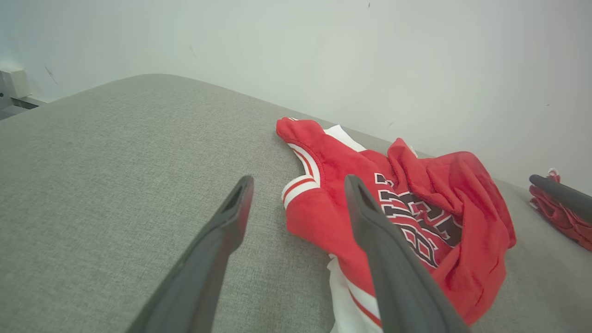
[INFO] the surface at column 180, row 55 depth estimate (centimetres): 58.5
[INFO] farthest of the surface at column 378, row 46 and the surface at column 76, row 115: surface at column 378, row 46
[INFO] the surface at column 365, row 53 camera distance (centimetres): 55.9
[INFO] the surface at column 185, row 272 or the surface at column 332, row 166 nearer camera: surface at column 185, row 272
[INFO] the surface at column 418, row 212 z-depth (centimetres): 24.6
[INFO] the surface at column 180, row 55 ↔ the surface at column 185, row 272 distance (centimetres): 69.2
